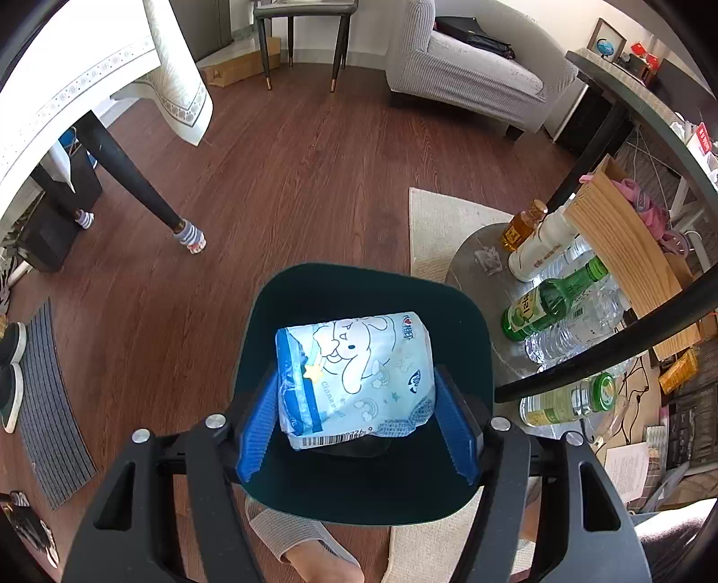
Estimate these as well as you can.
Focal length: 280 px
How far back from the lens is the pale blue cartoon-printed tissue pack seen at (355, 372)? It's about 11.5 centimetres away.
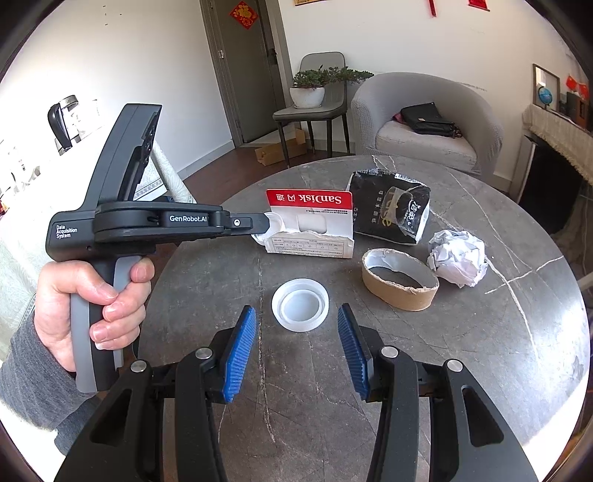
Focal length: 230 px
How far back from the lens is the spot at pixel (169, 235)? It's about 11.2 centimetres away.
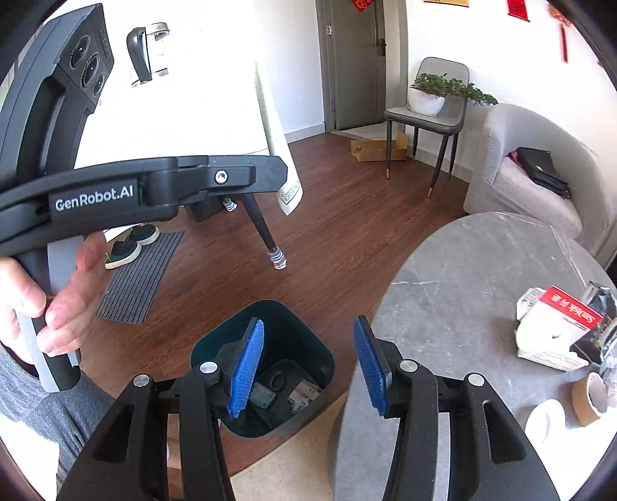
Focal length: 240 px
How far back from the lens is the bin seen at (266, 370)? It's about 61.7 centimetres away.
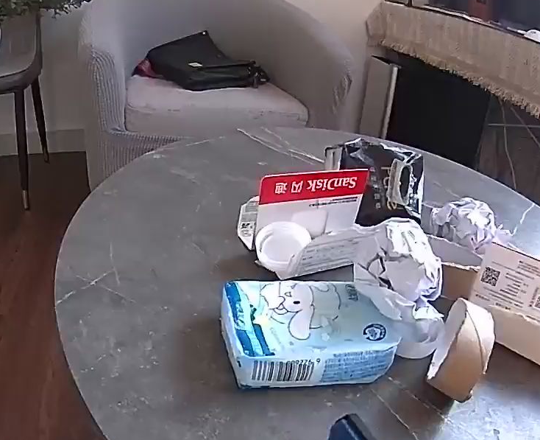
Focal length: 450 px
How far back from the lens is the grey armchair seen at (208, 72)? It's about 124.1 centimetres away.
